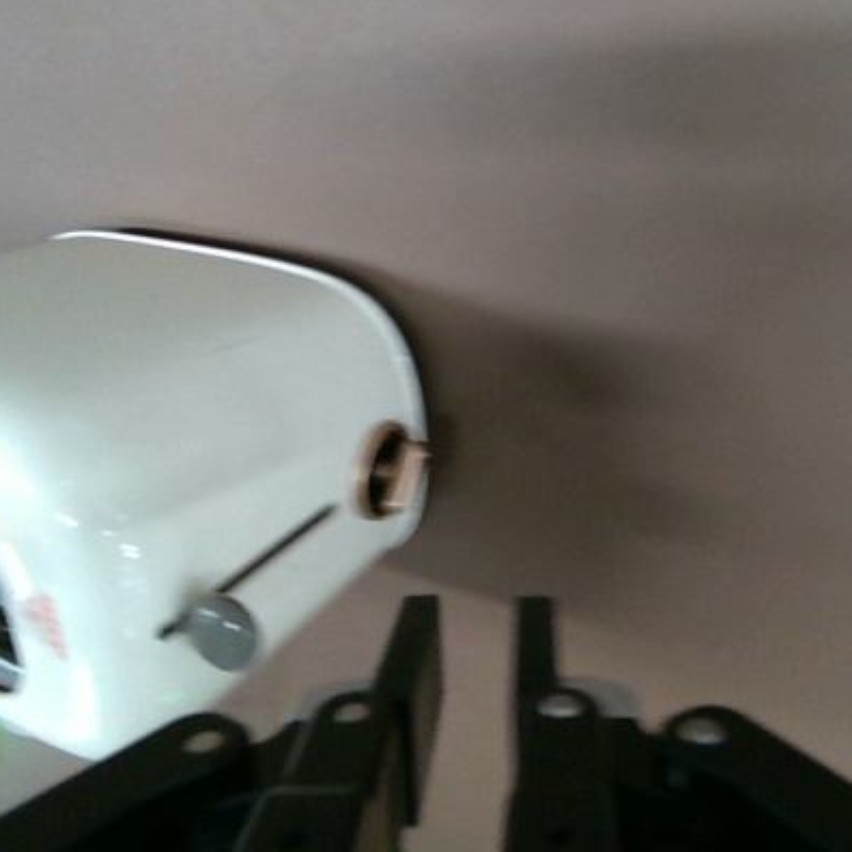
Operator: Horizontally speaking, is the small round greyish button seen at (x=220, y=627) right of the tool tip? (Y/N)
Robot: N
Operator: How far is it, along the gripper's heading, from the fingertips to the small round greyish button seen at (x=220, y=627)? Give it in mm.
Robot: 73
